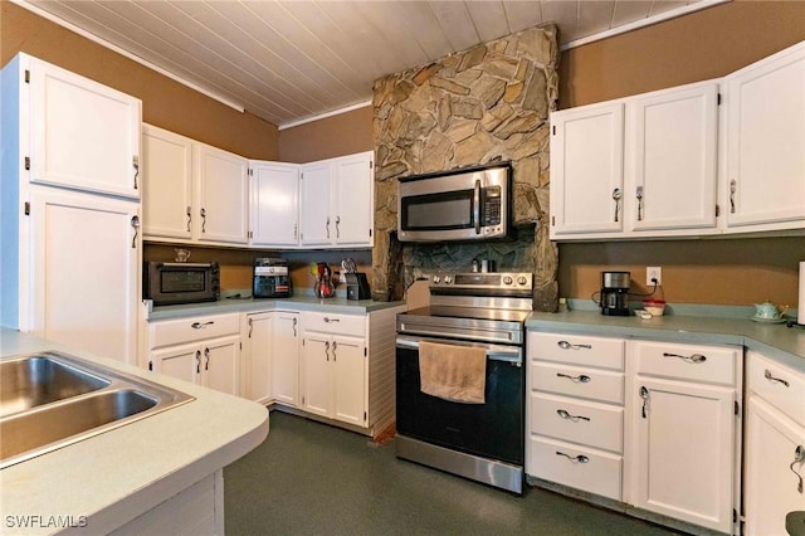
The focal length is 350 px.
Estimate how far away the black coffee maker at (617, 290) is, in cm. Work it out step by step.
Opposite edges: (615, 271), (615, 315)
Physical size ≈ 26.7 cm
Apparent size = 315 - 271 = 44 px
Distance = focal length · physical size / apparent size = 350 · 26.7 / 44 = 212.4 cm
